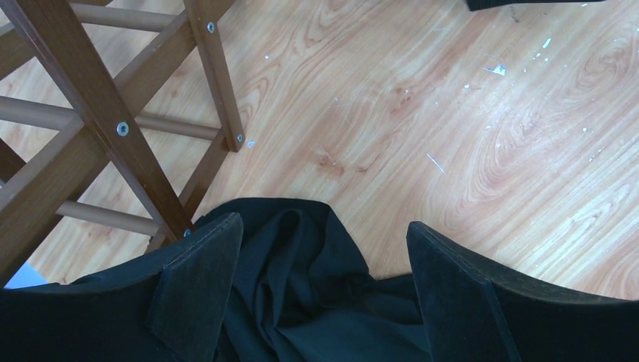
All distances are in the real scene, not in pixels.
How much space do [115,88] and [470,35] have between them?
269 millimetres

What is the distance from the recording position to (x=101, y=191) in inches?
13.87

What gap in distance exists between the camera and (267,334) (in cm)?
27.6

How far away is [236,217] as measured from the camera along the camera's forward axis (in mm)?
142

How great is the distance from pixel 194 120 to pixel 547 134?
327 mm

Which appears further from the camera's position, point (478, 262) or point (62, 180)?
point (62, 180)

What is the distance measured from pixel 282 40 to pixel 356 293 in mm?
240

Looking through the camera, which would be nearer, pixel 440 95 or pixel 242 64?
pixel 440 95

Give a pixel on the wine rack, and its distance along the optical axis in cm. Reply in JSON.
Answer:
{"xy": [114, 124], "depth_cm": 15.9}

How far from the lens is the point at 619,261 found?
27.6 centimetres

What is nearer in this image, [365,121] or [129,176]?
[129,176]

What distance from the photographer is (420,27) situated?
28.3cm

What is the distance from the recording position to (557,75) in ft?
0.88

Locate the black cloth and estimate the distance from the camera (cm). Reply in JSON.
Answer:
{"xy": [301, 317], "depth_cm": 27.2}

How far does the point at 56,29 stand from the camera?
4.94 inches

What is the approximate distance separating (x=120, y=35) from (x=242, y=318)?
307 mm

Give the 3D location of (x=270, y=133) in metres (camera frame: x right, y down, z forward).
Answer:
(-0.053, -0.050, 0.315)

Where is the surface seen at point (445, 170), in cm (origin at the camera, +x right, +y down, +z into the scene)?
(10.8, -1.2, 29.2)

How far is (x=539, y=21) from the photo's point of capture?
0.877 feet
